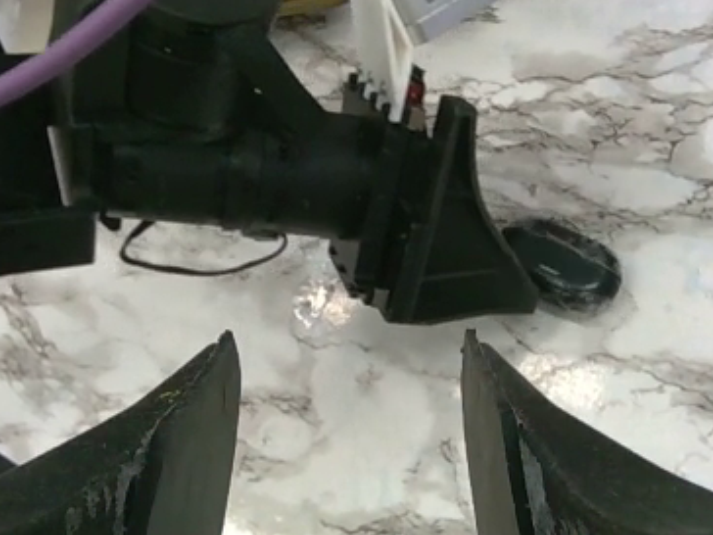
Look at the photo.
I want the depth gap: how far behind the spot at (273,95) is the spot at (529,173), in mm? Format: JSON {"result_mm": 155}
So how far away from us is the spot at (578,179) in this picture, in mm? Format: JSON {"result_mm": 421}
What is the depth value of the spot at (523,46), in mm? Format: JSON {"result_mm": 461}
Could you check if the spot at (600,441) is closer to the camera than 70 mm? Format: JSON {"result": false}
